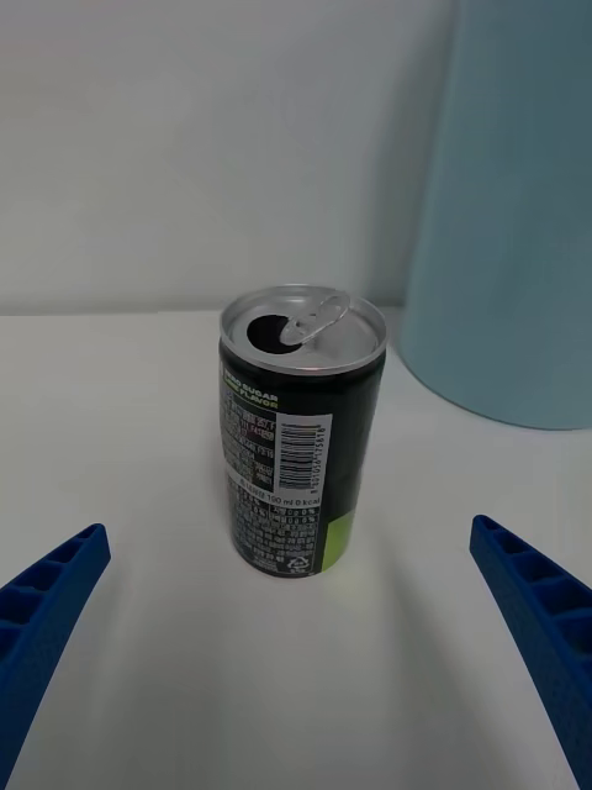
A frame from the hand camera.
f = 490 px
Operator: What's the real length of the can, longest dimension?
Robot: In real life, the can is about 0.113 metres long.
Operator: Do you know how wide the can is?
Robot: The can is roughly 0.050 metres across.
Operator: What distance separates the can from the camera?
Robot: The photo places the can at a depth of 0.136 metres.
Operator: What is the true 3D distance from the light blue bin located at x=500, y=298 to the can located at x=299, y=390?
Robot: The real-world distance between the light blue bin located at x=500, y=298 and the can located at x=299, y=390 is approximately 0.156 metres.
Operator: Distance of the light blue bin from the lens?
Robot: The distance from the camera to the light blue bin is 0.243 metres.
